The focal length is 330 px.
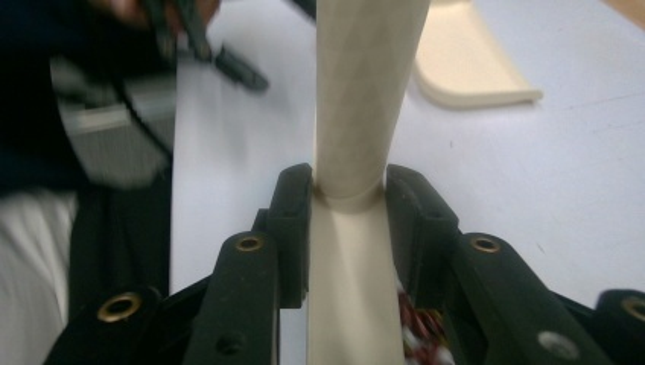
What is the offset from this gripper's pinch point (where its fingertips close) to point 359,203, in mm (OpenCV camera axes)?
(3, 0, -11)

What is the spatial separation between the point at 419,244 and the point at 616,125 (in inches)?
12.11

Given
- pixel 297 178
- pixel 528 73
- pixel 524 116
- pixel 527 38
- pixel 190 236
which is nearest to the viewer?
pixel 297 178

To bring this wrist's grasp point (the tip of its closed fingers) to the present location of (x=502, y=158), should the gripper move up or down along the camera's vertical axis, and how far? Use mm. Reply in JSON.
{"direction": "up", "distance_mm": 25}

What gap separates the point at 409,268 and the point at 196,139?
239mm

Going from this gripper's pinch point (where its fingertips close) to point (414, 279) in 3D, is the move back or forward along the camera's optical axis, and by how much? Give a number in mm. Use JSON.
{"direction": "back", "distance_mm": 31}

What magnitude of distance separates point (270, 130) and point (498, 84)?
215 millimetres

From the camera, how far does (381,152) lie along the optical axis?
8.9 cm

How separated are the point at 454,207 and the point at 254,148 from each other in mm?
160

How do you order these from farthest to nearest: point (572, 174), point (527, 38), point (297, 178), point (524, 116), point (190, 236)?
point (527, 38), point (524, 116), point (572, 174), point (190, 236), point (297, 178)

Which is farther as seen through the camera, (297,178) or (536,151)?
(536,151)

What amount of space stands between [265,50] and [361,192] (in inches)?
11.47

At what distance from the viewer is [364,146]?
8.5 cm

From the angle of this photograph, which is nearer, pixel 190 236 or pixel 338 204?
pixel 338 204

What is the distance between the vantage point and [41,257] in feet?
0.786

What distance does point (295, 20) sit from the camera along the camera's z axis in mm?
377

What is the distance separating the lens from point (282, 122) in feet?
0.938

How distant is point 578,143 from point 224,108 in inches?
11.81

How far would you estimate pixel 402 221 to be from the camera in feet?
0.289

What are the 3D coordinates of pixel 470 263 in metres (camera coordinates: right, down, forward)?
(0.029, 0.016, 0.065)

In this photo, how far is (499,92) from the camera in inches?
10.86

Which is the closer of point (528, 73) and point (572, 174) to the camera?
point (572, 174)

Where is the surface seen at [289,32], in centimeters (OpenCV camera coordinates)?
(-3.5, -16.5, 36.3)

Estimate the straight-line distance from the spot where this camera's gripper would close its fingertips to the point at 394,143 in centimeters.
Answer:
17.0

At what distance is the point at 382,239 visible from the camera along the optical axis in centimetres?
9.6

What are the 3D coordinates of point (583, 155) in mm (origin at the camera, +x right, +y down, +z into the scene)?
(207, -21, 260)

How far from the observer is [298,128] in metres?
0.282
